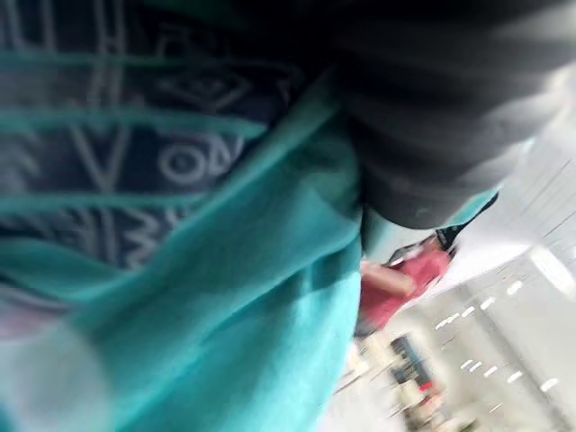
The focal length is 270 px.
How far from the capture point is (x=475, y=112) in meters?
0.103

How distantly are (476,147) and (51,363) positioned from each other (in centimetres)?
19.2

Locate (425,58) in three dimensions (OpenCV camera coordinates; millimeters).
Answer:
(45, -58, 95)

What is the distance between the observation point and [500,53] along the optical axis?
8.7 centimetres

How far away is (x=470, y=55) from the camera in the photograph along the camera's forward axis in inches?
3.51

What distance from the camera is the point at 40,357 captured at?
4.16 inches

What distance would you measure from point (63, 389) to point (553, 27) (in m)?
0.214

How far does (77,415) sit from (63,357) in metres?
0.025

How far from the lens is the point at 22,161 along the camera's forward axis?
0.305ft

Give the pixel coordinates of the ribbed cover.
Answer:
[433,108]

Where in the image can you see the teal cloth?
(226, 298)

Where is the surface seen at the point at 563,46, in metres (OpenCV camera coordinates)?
(0.085, -0.056, 0.084)

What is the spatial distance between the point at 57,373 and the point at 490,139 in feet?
0.649

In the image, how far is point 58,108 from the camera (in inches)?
3.73

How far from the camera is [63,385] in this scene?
109 mm

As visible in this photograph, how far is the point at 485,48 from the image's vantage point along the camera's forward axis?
0.086m
